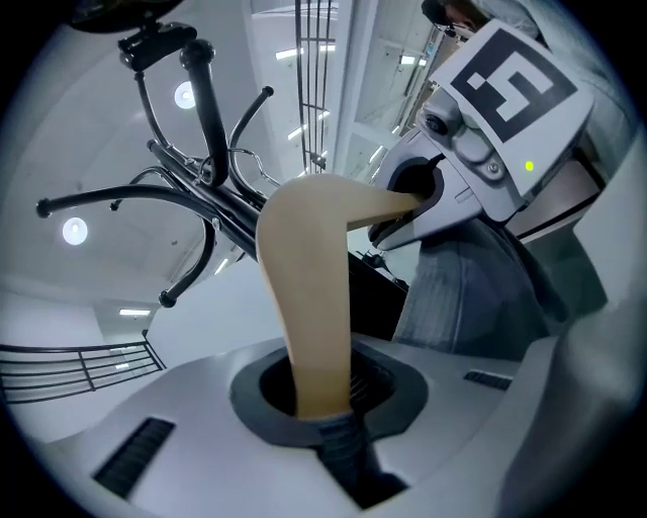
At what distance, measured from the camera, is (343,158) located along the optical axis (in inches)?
132.35

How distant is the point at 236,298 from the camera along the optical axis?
7.510 feet

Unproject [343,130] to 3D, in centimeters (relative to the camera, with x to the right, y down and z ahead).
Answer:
(39.3, -268.7, 261.5)

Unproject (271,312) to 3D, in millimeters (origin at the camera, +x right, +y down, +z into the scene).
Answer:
(-799, 808, 2167)

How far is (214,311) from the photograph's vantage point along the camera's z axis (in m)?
2.23

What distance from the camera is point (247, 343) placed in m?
1.98

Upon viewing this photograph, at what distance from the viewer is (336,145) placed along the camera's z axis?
3.07m

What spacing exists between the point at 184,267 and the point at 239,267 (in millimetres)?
4844

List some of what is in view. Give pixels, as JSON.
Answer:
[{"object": "curved tan wooden hanger", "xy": [302, 283]}, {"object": "grey ribbed garment", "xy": [456, 294]}]

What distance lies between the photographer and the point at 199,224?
474.1 centimetres

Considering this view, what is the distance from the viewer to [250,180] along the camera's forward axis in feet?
17.76

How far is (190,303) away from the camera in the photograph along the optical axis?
7.696 ft

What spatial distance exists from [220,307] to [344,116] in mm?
4175
